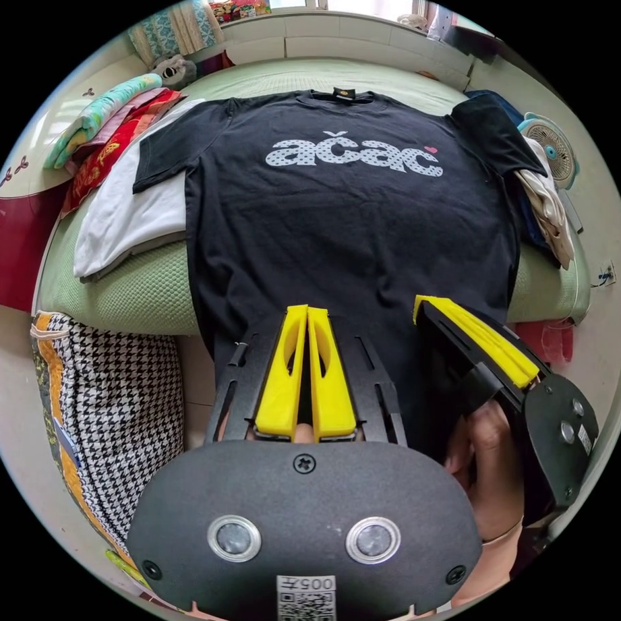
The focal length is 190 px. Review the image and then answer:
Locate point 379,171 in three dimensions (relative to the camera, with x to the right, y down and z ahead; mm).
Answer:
(105, -211, 232)

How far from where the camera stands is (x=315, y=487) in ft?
0.130

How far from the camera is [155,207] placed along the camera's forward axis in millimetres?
213

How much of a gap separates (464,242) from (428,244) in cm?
7.5

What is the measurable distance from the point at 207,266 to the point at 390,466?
249 millimetres

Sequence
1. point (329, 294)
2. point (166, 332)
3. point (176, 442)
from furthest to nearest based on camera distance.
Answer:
1. point (176, 442)
2. point (166, 332)
3. point (329, 294)

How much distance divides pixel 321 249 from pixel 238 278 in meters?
0.100

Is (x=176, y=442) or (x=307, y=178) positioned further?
(x=176, y=442)

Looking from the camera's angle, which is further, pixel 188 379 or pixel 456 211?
pixel 188 379

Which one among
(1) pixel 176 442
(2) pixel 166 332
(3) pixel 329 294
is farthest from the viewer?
(1) pixel 176 442

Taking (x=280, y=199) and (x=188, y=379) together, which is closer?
(x=280, y=199)

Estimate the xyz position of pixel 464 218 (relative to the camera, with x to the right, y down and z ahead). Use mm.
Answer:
(240, -147, 217)

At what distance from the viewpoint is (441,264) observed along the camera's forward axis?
8.23 inches

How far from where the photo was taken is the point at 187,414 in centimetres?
57.1

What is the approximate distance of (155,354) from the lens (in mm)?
461

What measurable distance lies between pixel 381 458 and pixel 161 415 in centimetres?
71.5

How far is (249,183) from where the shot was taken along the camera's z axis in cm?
23.3

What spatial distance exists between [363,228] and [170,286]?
272 millimetres

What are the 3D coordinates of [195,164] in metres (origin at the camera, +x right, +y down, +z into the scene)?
(-0.187, -0.241, 0.222)

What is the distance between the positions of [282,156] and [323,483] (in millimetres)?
357

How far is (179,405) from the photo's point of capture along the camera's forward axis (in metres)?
0.548

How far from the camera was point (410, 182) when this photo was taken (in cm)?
22.7

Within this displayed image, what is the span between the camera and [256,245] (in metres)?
0.216
